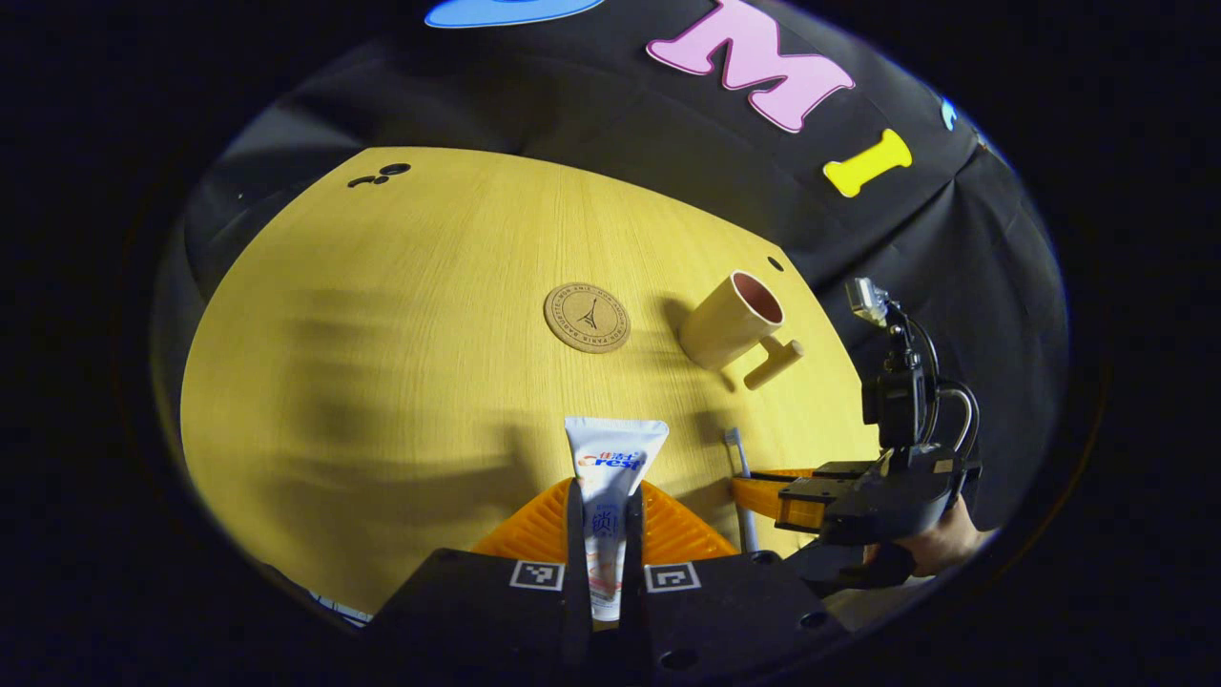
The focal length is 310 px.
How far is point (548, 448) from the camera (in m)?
0.23
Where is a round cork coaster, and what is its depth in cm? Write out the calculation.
Pixel: (583, 311)
Opposite edges: (546, 297), (626, 338)
Apparent size = √((626 − 546)² + (338 − 297)²) = 90 px
Physical size ≈ 9.7 cm
Distance from the camera = focal length × physical size ÷ apparent size = 310 × 9.7 ÷ 90 = 33.4 cm
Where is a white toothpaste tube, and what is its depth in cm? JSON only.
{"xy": [616, 445], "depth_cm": 12.0}
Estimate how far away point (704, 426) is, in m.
0.30
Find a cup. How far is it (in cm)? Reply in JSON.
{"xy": [731, 322], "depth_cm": 28.0}
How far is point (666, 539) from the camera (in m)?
0.09
